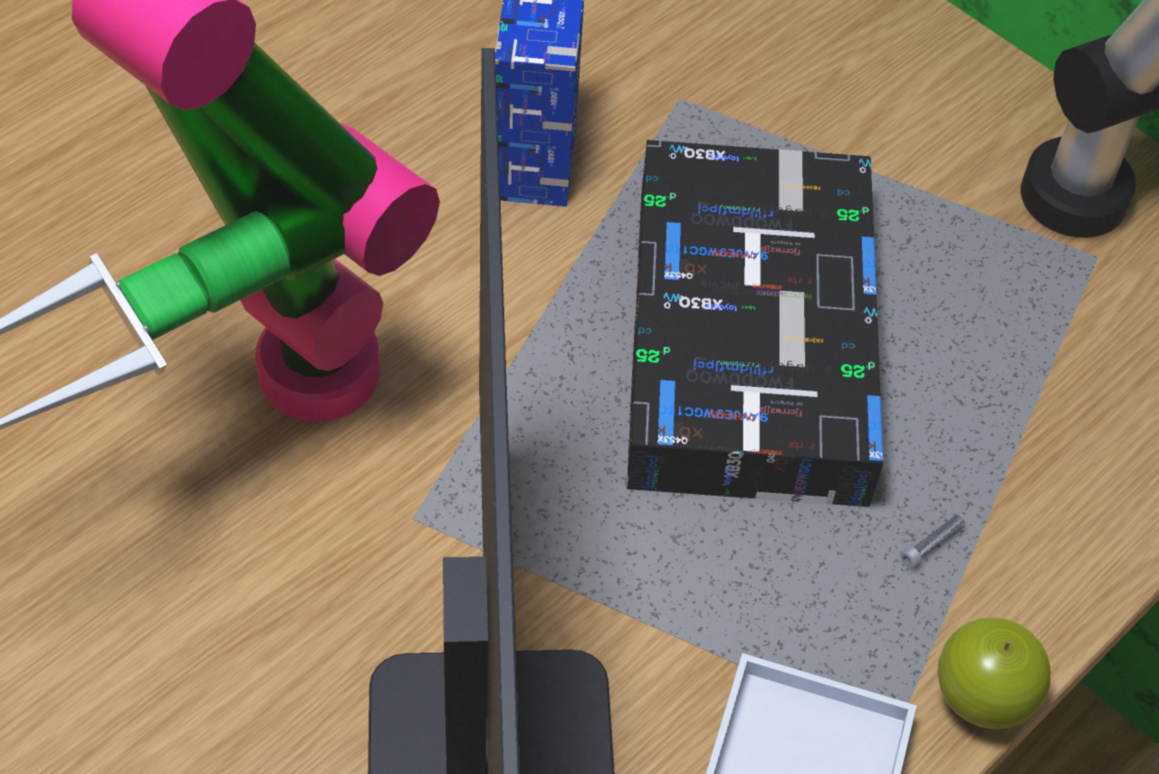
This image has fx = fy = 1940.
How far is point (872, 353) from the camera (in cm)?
149.8
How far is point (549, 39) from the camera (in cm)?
153.5
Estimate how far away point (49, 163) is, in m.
1.66
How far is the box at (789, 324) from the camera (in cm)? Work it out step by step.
Physical span ≈ 18.9 cm
Endpoints: (634, 317), (877, 329)
Span in the image = sqrt((877 - 634)^2 + (329 - 317)^2) = 243 px
Distance from the camera = focal length * physical span / span in the image = 1940 * 18.9 / 243 = 150.9 cm
